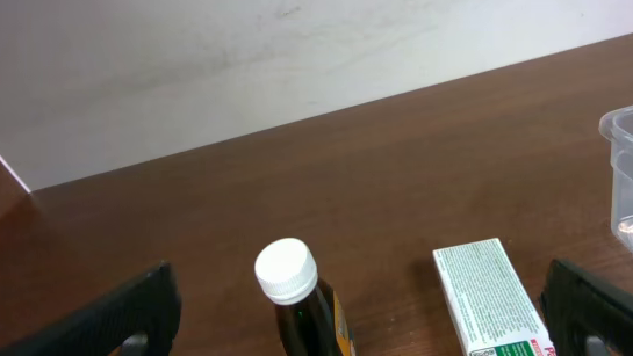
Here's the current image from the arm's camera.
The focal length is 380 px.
alignment move for the bottle?
A) right by 0.031 metres; down by 0.067 metres
B) right by 0.031 metres; up by 0.067 metres
C) left by 0.031 metres; down by 0.067 metres
D) left by 0.031 metres; up by 0.067 metres

C

If the gripper moves 0.03 metres in the direction it points, is it still short of the bottle, or not?
A) No
B) Yes

B

